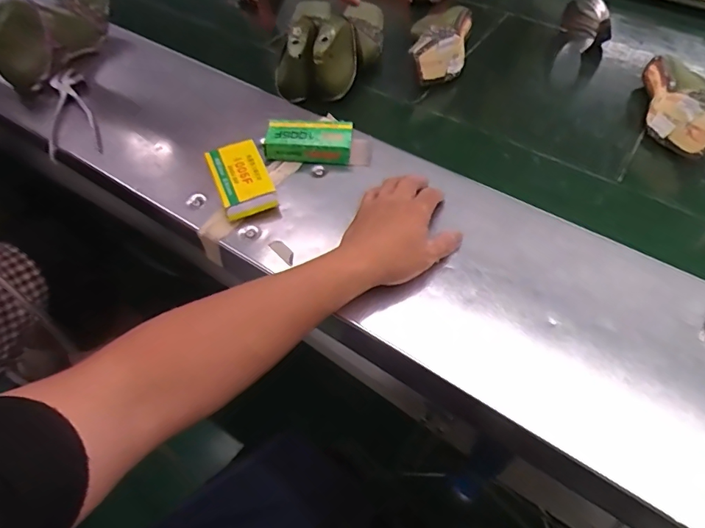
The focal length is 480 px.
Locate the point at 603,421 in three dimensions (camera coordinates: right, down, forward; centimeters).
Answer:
(21.4, 13.5, 40.8)

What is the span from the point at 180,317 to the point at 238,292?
52mm

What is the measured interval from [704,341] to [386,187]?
340 mm

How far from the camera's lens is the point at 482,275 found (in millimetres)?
490

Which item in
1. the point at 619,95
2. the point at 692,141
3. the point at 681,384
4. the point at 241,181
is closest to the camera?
the point at 681,384

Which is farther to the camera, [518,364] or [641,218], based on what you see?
[641,218]

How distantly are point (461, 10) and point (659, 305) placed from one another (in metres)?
0.60

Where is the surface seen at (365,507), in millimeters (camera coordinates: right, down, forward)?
(20, 375, 737)

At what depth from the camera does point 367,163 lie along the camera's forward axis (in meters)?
0.61

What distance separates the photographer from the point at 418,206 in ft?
1.63

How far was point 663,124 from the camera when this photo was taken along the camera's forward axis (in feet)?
2.21

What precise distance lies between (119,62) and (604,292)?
0.83m

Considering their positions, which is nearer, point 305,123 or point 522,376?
point 522,376

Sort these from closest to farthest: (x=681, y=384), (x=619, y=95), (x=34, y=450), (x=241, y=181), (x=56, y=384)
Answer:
(x=34, y=450) → (x=56, y=384) → (x=681, y=384) → (x=241, y=181) → (x=619, y=95)

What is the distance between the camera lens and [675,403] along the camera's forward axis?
413 millimetres

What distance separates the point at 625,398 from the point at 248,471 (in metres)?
0.42

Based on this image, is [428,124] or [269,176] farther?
[428,124]

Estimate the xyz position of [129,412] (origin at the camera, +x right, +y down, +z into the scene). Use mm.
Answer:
(-159, 105, 340)

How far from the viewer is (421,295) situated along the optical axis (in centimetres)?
49.0

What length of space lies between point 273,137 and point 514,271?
0.33 metres

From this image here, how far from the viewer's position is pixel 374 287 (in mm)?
468

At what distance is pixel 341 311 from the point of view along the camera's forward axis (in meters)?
0.46

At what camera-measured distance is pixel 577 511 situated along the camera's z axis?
0.79m
